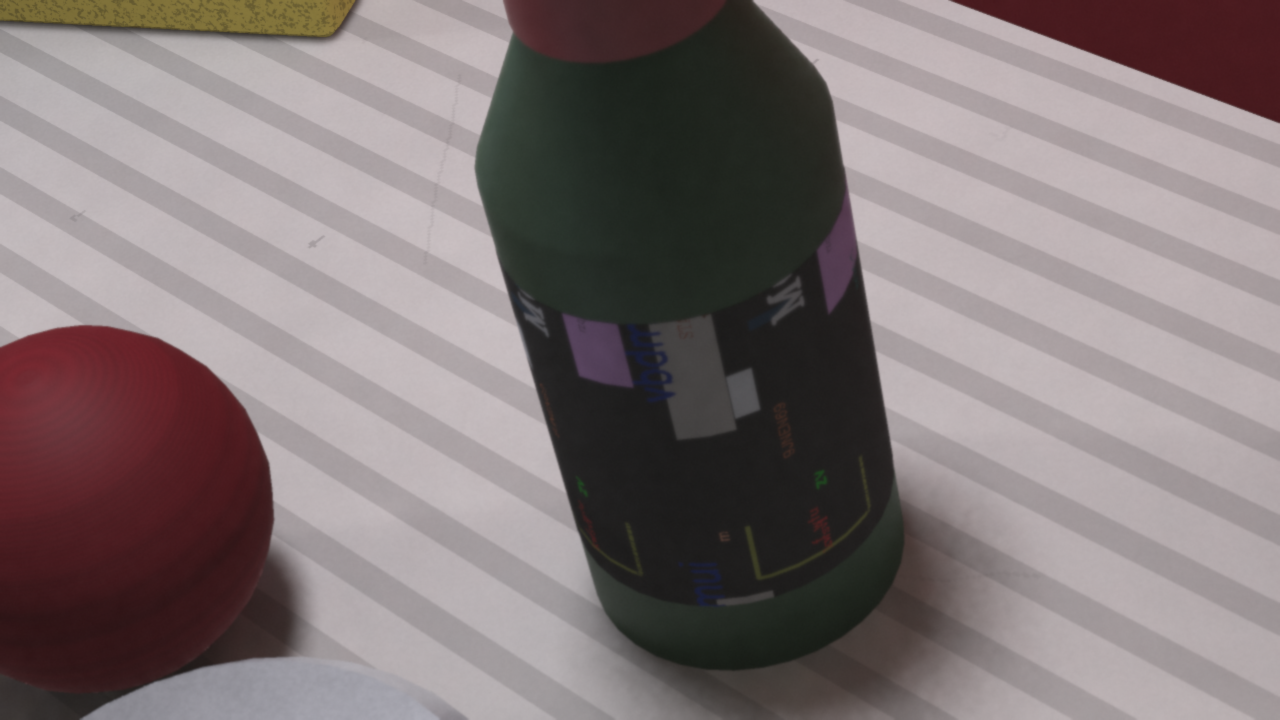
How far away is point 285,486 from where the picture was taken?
1.455ft

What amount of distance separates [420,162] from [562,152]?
0.166 metres

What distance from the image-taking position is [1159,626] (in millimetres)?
388

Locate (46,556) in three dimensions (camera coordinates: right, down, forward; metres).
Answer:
(-0.086, 0.028, 0.378)

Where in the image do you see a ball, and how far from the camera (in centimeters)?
(121,509), 38.0 centimeters

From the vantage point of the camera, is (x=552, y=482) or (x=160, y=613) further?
(x=552, y=482)

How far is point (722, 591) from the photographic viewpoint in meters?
0.384

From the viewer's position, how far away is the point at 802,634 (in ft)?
1.288

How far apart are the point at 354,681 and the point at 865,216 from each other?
0.149 meters

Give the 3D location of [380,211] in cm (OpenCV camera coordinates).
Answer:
(-4.9, -2.8, 49.3)

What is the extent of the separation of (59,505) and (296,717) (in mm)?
50

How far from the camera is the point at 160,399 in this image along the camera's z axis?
389 mm

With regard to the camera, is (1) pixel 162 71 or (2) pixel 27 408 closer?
(2) pixel 27 408

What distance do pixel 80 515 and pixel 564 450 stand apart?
0.070 m

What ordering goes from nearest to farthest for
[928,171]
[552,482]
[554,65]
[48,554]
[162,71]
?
1. [554,65]
2. [48,554]
3. [552,482]
4. [928,171]
5. [162,71]

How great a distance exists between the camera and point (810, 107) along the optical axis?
348 millimetres

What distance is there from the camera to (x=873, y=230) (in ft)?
1.520

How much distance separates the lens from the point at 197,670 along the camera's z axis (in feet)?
1.208
